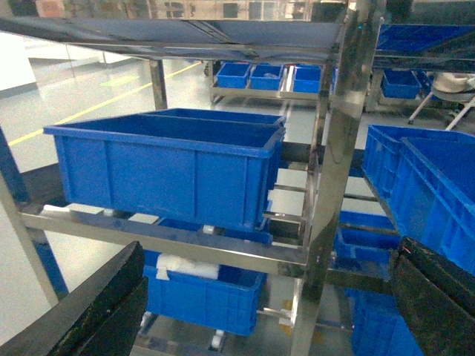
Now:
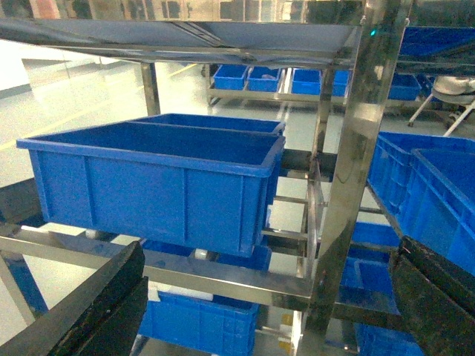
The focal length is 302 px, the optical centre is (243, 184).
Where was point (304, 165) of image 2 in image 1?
[304, 157]
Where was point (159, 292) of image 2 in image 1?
[168, 271]
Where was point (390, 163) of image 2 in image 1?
[383, 152]
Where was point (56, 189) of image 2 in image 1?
[77, 172]
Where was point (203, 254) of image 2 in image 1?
[210, 229]
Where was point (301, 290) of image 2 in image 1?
[298, 259]
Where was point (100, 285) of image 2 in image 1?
on the gripper
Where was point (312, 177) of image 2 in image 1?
[312, 169]
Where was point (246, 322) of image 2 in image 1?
[249, 299]
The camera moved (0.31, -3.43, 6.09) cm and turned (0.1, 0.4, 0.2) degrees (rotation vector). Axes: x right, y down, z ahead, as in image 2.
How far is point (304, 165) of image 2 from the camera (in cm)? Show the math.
Same point in image 1: (304, 157)
Lens distortion: small
Without the rotation = (304, 157) rotated by (-0.1, -0.4, -0.2) degrees = (302, 157)
Parallax in y = 157 - 165 = -8 px, too small to triangulate
Estimated depth ≈ 115.9 cm
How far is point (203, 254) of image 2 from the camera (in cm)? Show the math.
Same point in image 1: (210, 229)
Lens distortion: small
Without the rotation = (210, 229) rotated by (-0.1, -0.4, -0.2) degrees = (208, 230)
Parallax in y = 230 - 254 = -24 px
Pixels from centre = 230 - 184 = 46 px
Depth = (focal length · move down - pixels from centre · move ahead) / parallax = (302 · (-3.43) - 46 · 6.09) / (-24) = (-1035.86 - 280.14) / (-24) = -1316 / (-24) = 54.8 cm
